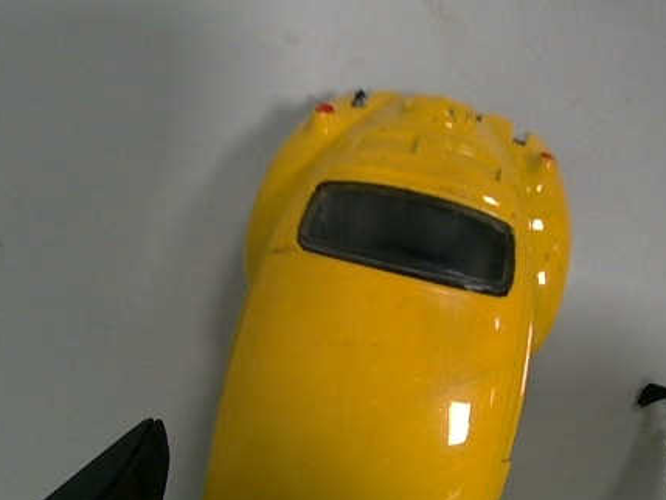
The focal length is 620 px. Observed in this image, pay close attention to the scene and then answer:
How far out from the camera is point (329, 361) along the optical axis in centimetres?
7.2

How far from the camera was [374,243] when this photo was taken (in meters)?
0.075

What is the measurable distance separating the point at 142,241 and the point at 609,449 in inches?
3.57

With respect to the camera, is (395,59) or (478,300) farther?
(395,59)

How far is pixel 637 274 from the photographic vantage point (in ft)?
0.342

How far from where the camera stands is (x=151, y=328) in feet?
0.373

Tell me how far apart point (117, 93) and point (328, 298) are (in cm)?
6.6

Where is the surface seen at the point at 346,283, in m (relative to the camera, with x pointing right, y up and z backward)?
(0.002, -0.004, -0.074)

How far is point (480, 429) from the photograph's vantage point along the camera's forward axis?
0.234 ft

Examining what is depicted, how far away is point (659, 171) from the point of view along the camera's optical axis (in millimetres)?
106

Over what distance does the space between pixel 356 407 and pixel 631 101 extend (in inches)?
2.96

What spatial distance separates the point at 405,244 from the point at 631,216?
0.052 meters

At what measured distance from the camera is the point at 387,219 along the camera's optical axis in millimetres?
76

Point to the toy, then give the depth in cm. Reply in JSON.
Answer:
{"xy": [391, 393], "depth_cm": 7.1}

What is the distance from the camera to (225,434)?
7.7cm

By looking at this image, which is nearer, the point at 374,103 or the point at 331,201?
the point at 331,201

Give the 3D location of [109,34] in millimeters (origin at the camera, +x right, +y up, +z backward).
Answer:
(-40, 39, -116)
